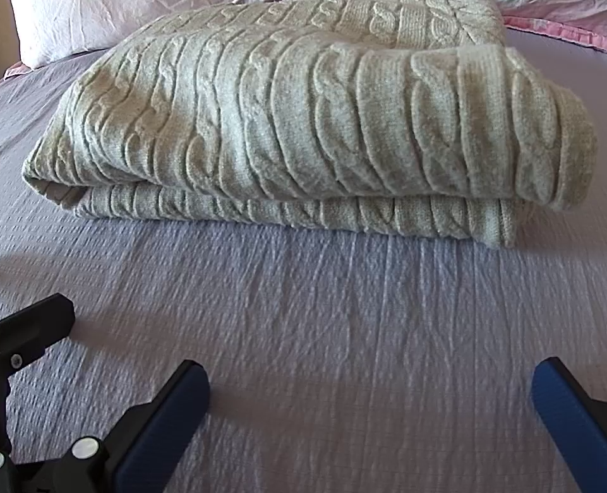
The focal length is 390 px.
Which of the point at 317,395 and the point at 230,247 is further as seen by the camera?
the point at 230,247

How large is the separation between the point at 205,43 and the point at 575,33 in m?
0.333

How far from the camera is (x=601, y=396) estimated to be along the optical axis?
88mm

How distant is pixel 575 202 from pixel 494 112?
1.35 inches

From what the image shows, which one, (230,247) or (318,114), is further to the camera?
(230,247)

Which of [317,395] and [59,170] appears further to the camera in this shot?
[59,170]

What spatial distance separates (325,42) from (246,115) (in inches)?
1.35

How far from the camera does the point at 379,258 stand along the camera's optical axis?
13.5 cm

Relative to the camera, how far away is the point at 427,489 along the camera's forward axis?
85mm

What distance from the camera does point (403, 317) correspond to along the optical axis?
0.119 meters

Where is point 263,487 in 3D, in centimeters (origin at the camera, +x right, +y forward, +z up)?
(-1.4, 9.2, -6.5)

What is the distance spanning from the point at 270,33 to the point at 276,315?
0.102m

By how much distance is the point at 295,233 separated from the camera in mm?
148

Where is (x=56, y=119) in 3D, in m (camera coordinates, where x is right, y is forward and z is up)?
(-0.123, 0.154, 0.061)

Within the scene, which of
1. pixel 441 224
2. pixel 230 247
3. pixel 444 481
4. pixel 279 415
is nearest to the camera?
pixel 444 481

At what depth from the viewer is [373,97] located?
0.303ft

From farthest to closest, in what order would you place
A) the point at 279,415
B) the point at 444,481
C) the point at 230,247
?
1. the point at 230,247
2. the point at 279,415
3. the point at 444,481

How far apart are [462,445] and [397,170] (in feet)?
0.259

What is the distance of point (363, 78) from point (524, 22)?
30.2 cm

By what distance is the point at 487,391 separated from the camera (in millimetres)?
99

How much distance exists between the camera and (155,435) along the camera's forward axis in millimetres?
78

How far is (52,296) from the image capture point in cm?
12.6

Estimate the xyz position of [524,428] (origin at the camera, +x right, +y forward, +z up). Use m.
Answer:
(0.062, 0.089, -0.053)
